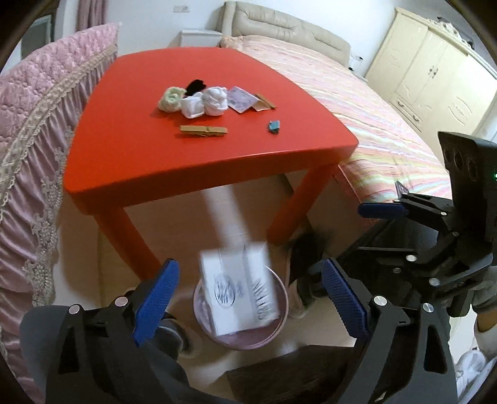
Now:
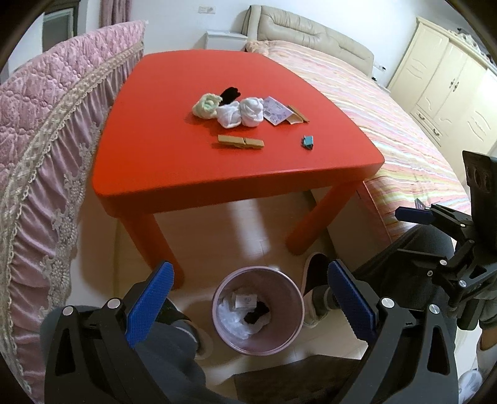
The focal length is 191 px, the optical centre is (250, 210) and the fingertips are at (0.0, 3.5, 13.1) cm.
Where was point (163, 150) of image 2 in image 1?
[129, 144]
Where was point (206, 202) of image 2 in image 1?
[170, 192]
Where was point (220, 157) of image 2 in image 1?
[183, 146]
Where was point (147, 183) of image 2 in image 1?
[112, 176]
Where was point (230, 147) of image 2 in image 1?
[194, 136]
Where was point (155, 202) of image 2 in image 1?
[123, 194]
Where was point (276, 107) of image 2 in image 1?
[241, 96]
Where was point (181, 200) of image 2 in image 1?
[146, 191]
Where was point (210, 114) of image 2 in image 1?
[174, 106]
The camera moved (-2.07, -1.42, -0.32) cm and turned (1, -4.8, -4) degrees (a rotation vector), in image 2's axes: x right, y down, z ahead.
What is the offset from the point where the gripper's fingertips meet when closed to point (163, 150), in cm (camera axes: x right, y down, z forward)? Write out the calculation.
Same point in image 1: (129, 144)
Lens distortion: too large to triangulate
Estimated depth ~ 20.6 cm
Right of the camera ~ -10.5 cm
Down from the camera ~ -7.3 cm
Offset = (right, down, depth) - fingertips = (-10.5, -7.3, 20.6) - (0.0, 3.5, 13.1) = (-10.5, -10.8, 7.5) cm
Is that point where the fingertips would close? no
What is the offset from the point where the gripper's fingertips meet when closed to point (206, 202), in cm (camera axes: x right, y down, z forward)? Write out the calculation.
Same point in image 1: (170, 192)
Lens distortion: too large to triangulate
Estimated depth ~ 22.3 cm
Right of the camera ~ -5.3 cm
Down from the camera ~ -1.0 cm
Offset = (right, down, depth) - fingertips = (-5.3, -1.0, 22.3) - (0.0, 3.5, 13.1) = (-5.3, -4.5, 9.2) cm
Is that point where the fingertips would close? no
